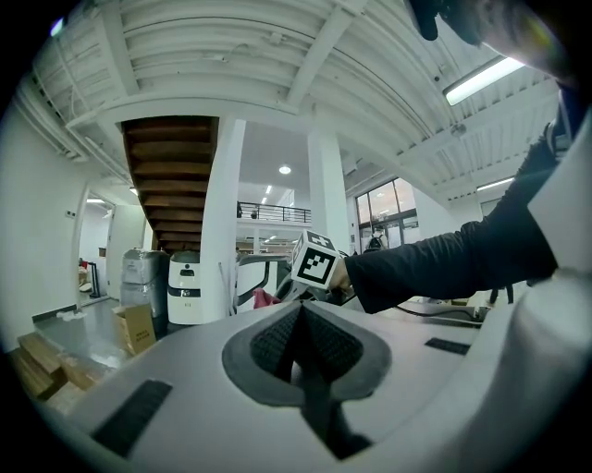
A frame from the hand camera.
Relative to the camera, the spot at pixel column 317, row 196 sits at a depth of 1.18 meters.
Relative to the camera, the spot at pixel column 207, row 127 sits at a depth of 1.16 meters.
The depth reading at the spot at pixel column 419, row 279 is 0.20 meters.
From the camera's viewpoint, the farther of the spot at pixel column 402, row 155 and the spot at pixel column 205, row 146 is the spot at pixel column 402, row 155.
